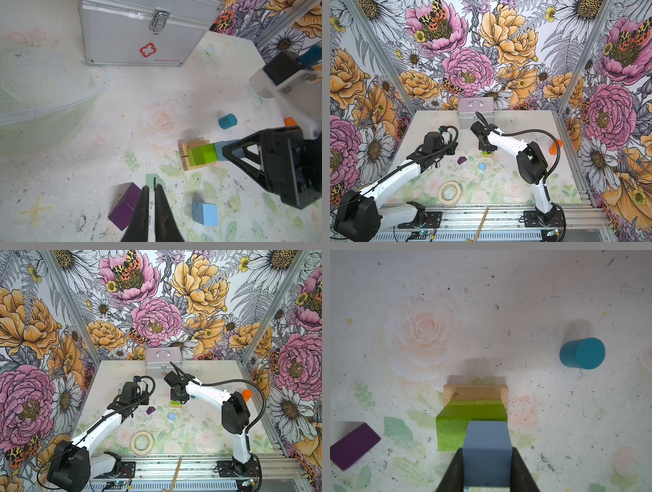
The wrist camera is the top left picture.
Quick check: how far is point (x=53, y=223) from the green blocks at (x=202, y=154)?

about 24 centimeters

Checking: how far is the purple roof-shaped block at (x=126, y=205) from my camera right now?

about 19 centimeters

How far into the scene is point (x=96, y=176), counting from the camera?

about 22 centimeters

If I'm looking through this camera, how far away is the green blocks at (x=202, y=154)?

about 24 centimeters

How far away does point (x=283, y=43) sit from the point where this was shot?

about 63 centimeters

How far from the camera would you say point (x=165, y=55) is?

about 33 centimeters

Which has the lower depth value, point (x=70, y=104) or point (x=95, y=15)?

point (x=95, y=15)

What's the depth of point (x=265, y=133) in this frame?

about 16 centimeters

